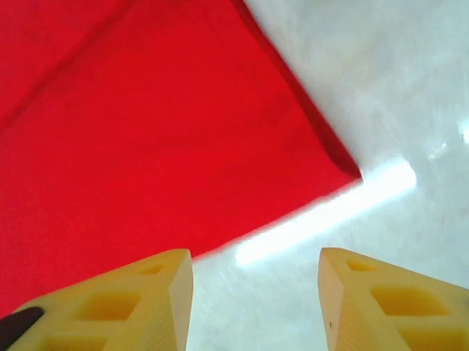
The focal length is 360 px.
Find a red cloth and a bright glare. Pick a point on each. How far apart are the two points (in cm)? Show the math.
Red cloth: pixel (134, 122), depth ≈ 19.2 cm
Bright glare: pixel (395, 179), depth ≈ 17.6 cm
Offset in the image plane ≈ 13.4 cm
Depth offset = 19.2 − 17.6 = 1.6 cm
Distance = √(offset in the image plane² + depth offset²) = √(13.4² + 1.6²) = 13.5 cm
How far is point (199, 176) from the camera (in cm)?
19.6
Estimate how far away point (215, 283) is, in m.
0.228
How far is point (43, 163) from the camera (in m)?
0.214
